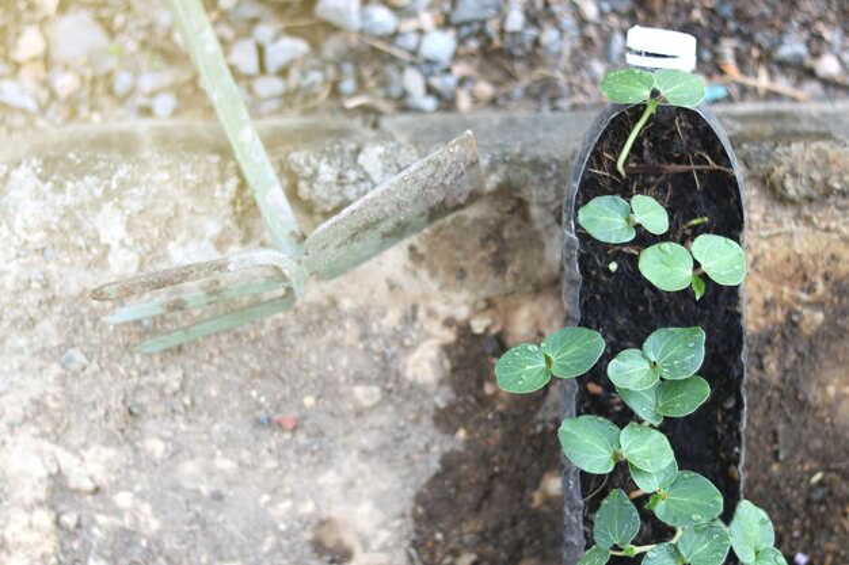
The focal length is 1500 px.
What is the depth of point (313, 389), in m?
0.802
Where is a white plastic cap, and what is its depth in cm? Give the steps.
Pixel: (661, 49)
Edges: (625, 44), (695, 54)
Size in the image = sqrt((695 - 625)^2 + (54 - 44)^2) = 71 px
Actual size ≈ 3.3 cm
Distance = focal length * actual size / size in the image = 1500 * 3.3 / 71 = 69.7 cm
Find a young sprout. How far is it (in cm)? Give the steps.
Pixel: (650, 95)
Edges: (613, 102), (696, 75)
Size in the image = sqrt((696 - 613)^2 + (102 - 75)^2) = 87 px
Actual size ≈ 4.0 cm
Distance = focal length * actual size / size in the image = 1500 * 4.0 / 87 = 69.0 cm
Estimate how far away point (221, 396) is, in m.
0.799
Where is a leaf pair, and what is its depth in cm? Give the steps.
Pixel: (549, 359)
Edges: (497, 378), (604, 340)
Size in the image = sqrt((604 - 497)^2 + (378 - 340)^2) = 114 px
Actual size ≈ 5.2 cm
Distance = focal length * actual size / size in the image = 1500 * 5.2 / 114 = 68.4 cm
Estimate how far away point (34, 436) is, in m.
0.792
